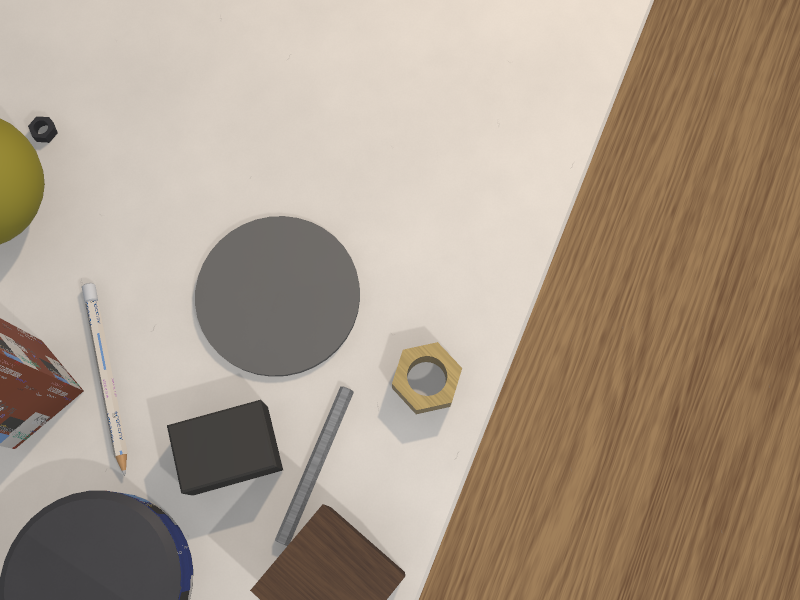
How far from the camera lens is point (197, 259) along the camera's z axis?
0.494 metres

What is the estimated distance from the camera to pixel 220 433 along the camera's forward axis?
1.450 ft

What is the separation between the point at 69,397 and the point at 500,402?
80.6cm

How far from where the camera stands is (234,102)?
518mm

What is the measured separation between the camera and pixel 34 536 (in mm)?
423

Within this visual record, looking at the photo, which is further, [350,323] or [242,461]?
[350,323]

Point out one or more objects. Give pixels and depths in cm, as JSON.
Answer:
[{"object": "pencil", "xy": [105, 375], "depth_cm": 47.1}, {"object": "coaster", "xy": [277, 296], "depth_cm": 48.4}]

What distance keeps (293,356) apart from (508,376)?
2.528ft

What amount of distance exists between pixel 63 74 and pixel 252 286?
0.174 meters

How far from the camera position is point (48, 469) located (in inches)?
18.31

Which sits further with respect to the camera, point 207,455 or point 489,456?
point 489,456

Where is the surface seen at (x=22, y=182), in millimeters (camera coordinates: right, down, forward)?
(-190, -59, 453)

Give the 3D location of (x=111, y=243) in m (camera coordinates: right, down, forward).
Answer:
(-0.159, -0.031, 0.496)

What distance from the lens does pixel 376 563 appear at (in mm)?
406

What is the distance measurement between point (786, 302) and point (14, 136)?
1.075m

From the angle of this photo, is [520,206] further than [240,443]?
Yes

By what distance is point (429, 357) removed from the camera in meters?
0.466

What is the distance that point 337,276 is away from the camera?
1.597 feet
